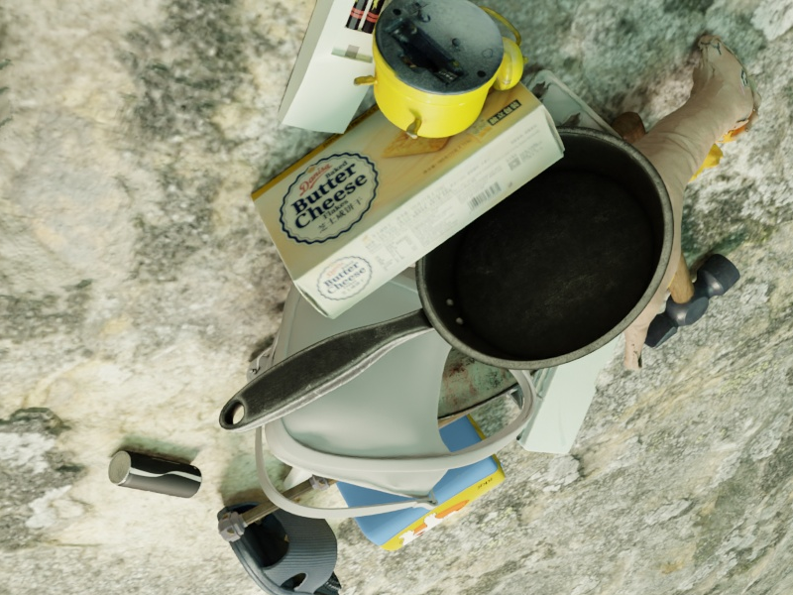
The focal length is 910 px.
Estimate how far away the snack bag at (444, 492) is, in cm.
101.3
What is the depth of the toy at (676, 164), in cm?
76.1
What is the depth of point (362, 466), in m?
0.85
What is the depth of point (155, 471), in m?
0.81
